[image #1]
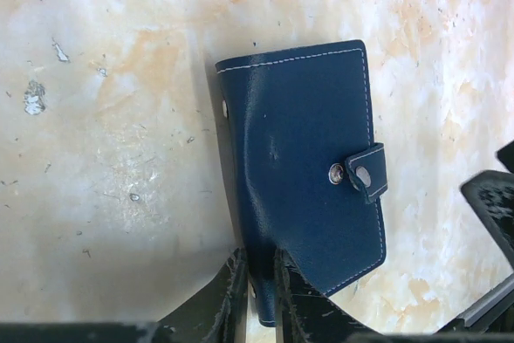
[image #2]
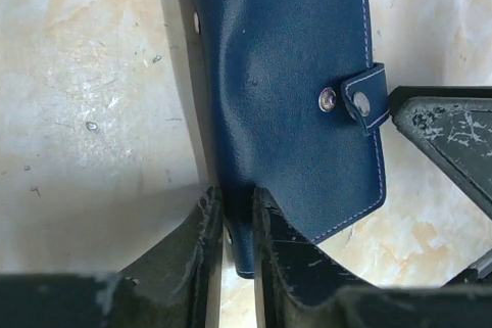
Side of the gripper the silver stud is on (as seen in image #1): right
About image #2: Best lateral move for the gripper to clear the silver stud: left.
